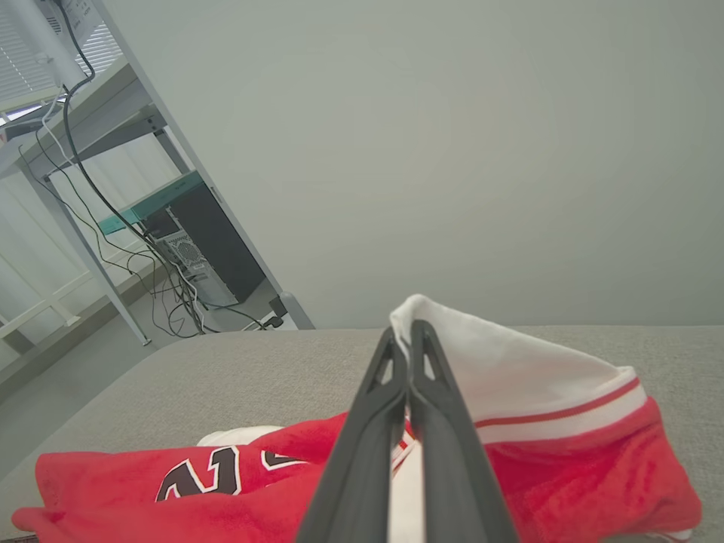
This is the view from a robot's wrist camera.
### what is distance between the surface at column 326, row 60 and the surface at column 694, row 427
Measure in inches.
19.6 inches

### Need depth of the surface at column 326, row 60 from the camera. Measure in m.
0.460 meters

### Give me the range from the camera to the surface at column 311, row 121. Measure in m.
0.523 meters

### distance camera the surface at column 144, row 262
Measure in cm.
172.2 centimeters

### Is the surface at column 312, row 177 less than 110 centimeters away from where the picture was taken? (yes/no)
Yes

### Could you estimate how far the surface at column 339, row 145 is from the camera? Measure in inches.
21.0 inches

